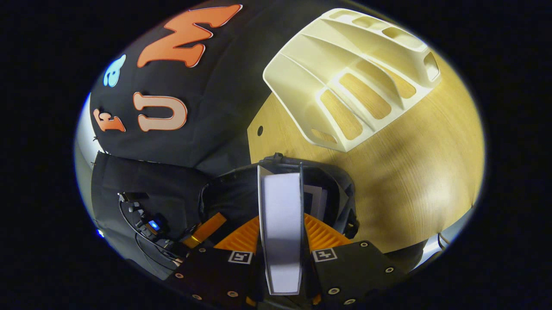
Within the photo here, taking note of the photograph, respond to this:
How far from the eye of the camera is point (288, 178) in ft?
0.392

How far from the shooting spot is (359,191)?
0.247 meters

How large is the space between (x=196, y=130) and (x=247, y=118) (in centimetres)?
29.1

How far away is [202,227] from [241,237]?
0.160 metres

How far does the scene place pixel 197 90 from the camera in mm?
432

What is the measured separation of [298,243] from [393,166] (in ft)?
0.741

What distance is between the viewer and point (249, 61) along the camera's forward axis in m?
0.387

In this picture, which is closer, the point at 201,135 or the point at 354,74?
the point at 354,74

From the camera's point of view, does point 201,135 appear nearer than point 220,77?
No

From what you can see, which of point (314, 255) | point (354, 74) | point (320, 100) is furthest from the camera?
point (320, 100)

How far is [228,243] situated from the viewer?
0.277 feet

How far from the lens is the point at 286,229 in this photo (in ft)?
0.347

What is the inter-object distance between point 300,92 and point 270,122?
263mm

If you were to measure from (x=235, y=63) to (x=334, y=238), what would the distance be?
0.588 metres

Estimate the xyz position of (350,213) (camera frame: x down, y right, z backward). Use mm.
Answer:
(130, 154, -239)

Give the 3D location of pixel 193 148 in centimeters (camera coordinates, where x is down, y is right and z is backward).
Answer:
(-7.0, -53.1, -76.1)

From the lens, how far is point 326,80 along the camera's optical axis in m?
0.306

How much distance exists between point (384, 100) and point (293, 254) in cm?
33.3

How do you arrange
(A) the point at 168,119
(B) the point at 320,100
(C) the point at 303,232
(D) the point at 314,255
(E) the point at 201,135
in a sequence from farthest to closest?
(E) the point at 201,135 > (A) the point at 168,119 > (B) the point at 320,100 > (C) the point at 303,232 > (D) the point at 314,255

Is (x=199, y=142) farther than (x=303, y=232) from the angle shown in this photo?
Yes

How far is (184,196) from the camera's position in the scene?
74.0cm

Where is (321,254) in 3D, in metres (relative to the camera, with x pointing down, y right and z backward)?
(0.068, 0.027, -0.063)

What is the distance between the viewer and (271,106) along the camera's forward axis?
57.2 centimetres
